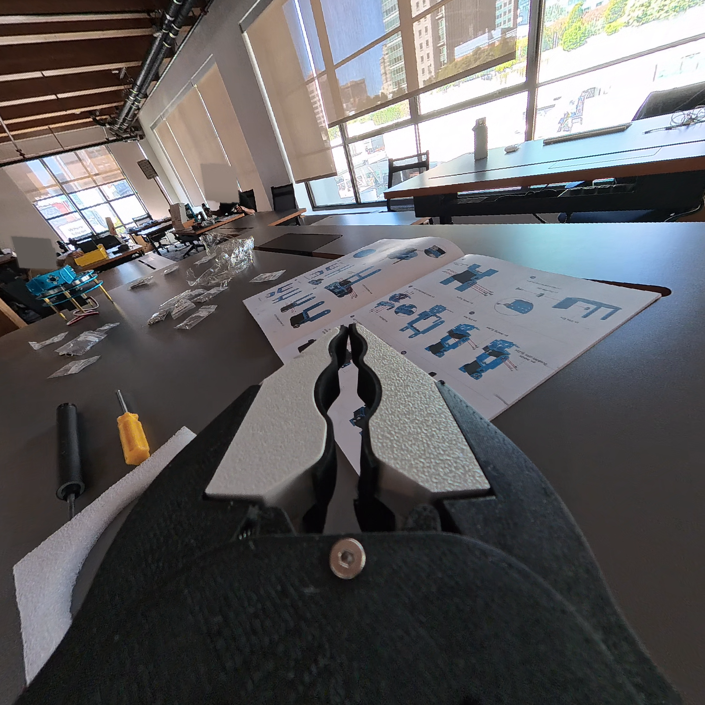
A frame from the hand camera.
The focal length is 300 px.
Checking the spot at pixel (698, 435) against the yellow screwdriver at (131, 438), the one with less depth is the spot at pixel (698, 435).
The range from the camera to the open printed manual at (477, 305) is 11.8 inches.
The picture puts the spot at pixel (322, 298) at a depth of 14.9 inches.
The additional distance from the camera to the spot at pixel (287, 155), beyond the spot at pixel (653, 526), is 187.8 inches.
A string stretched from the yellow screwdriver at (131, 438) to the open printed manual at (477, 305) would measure 13.3 inches.
